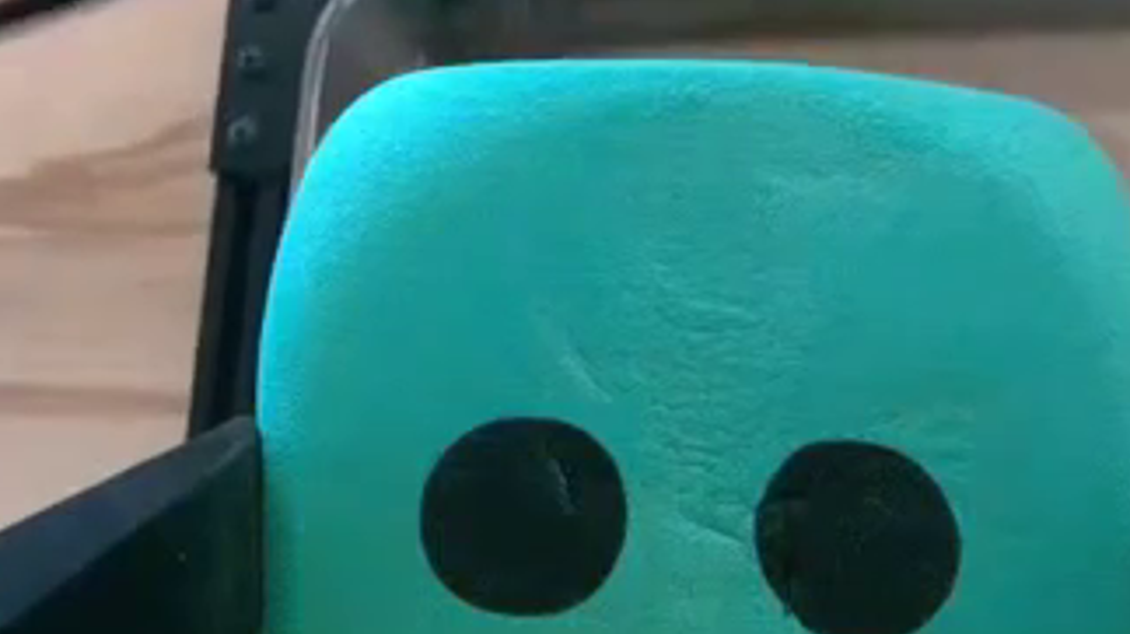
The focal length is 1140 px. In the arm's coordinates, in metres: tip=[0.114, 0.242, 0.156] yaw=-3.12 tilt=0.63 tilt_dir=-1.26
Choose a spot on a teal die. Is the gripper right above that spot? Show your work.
Teal die: at (687, 425)
Spot straight below the gripper: (699, 456)
Gap right in the picture ≈ 0.002 m
Gap up in the picture ≈ 0.001 m
Picture right, in the arm's axes = (cos(yaw), sin(yaw)) = (cos(-3.12), sin(-3.12)) = (-1.000, -0.022)
Picture up, in the arm's axes = (-sin(yaw), cos(yaw)) = (0.022, -1.000)
Move = gap right × picture right + gap up × picture up = 0.002 × (-1.000, -0.022) + 0.001 × (0.022, -1.000) = (-0.002, -0.001) m
Target = tip + move = (0.114, 0.242) + (-0.002, -0.001) = (0.112, 0.241) m
Distance to move = √((-0.002)² + (-0.001)²) = 0.002 m
Lined up (within 0.02 m)? 0.002 < 0.02, so yes
